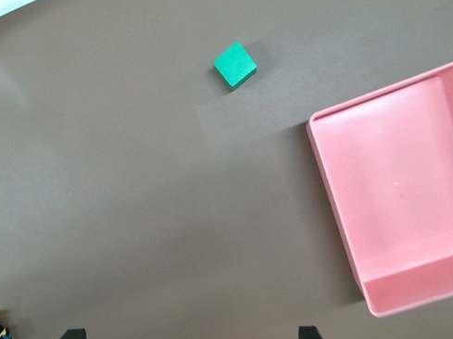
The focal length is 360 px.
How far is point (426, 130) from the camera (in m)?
0.579
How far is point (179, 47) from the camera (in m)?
0.586
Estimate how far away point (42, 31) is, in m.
0.599
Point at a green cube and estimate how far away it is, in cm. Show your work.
Location: (234, 63)
Edges: (224, 52), (246, 79)
Apparent span = sqrt((246 - 224)**2 + (79 - 52)**2) = 35 px
Real span ~ 5.0 cm
Distance from the camera = focal length * real span / apparent span = 360 * 5.0 / 35 = 51.4 cm
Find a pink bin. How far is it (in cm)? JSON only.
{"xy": [413, 156], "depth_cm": 58.8}
